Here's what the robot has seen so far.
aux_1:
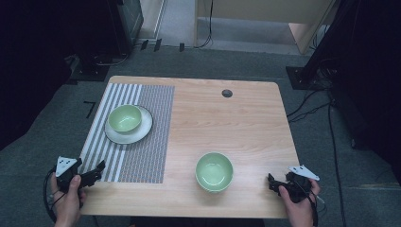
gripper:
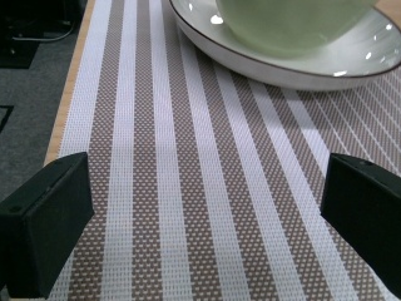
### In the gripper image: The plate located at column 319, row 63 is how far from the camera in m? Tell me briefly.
Around 0.22 meters.

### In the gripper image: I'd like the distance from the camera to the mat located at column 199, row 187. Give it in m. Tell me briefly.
Close to 0.13 meters.

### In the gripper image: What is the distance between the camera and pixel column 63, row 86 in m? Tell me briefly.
Somewhere near 1.08 meters.

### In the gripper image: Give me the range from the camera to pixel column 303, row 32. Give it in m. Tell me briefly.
Roughly 0.17 meters.

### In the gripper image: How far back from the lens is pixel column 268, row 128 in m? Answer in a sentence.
It's 0.17 meters away.

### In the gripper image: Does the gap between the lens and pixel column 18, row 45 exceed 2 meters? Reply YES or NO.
NO

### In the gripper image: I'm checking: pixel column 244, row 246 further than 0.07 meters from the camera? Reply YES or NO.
YES

